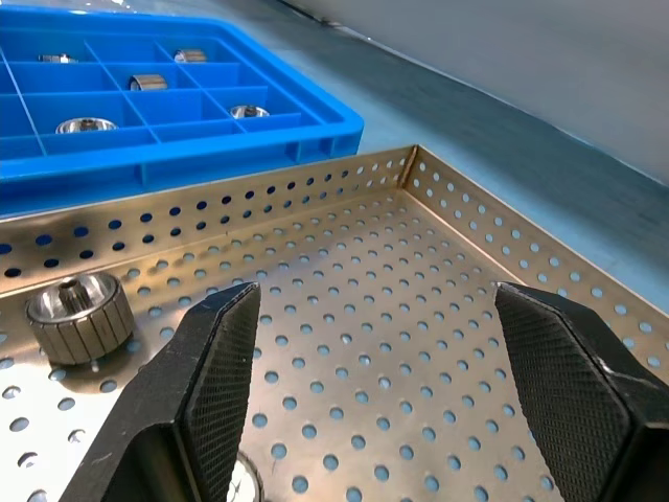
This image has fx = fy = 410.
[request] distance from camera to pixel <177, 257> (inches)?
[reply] 8.9 inches
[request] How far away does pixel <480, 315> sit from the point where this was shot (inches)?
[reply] 9.7 inches
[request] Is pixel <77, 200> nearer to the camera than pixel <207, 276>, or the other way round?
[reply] Pixel <77, 200>
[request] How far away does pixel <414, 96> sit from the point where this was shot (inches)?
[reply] 20.2 inches
